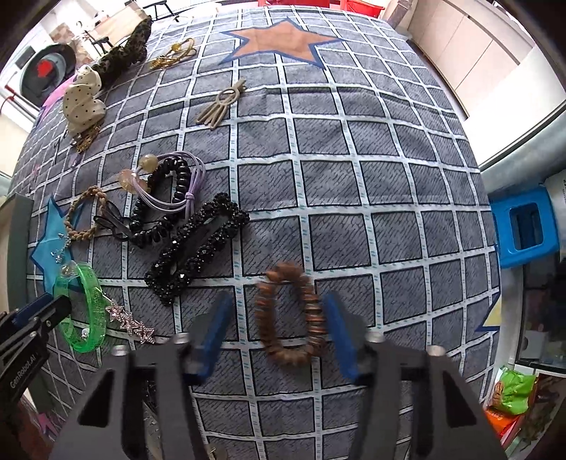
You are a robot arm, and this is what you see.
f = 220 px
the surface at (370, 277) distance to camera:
12.7 cm
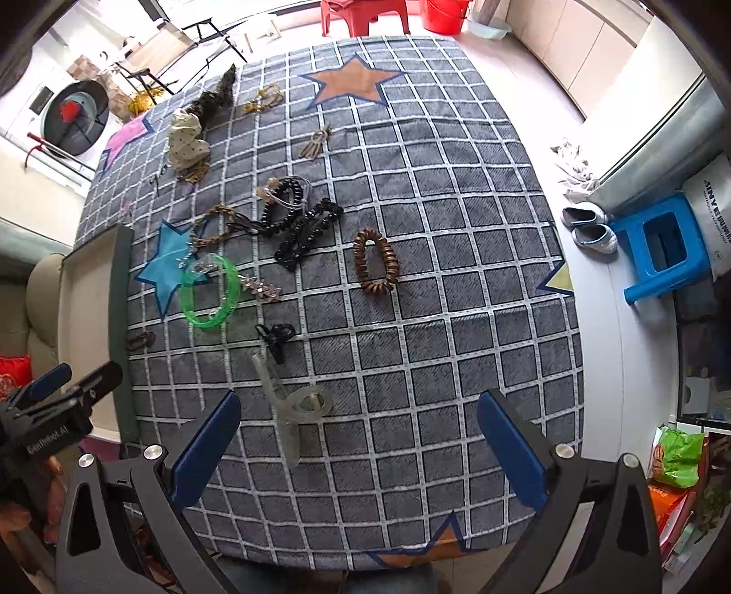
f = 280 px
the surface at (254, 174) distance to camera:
28.7 cm
